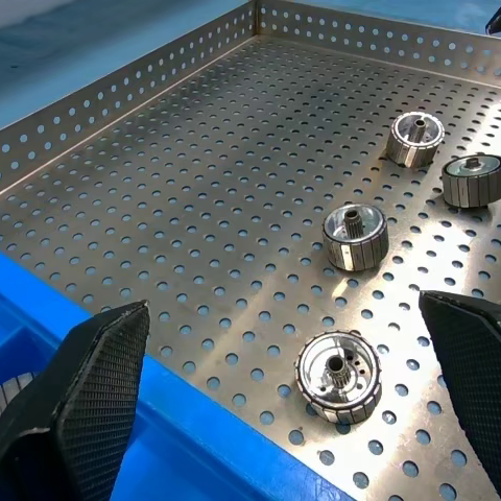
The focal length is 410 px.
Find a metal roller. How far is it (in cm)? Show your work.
Location: (475, 177)
Edge pixels: (473, 156), (476, 207)
Apparent span = √((476 - 473)² + (207 - 156)²) = 51 px
Actual span ≈ 3.9 cm
Distance = focal length · actual span / apparent span = 410 · 3.9 / 51 = 31.4 cm
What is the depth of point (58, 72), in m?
0.490
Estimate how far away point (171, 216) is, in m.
0.331
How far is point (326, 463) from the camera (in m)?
0.200
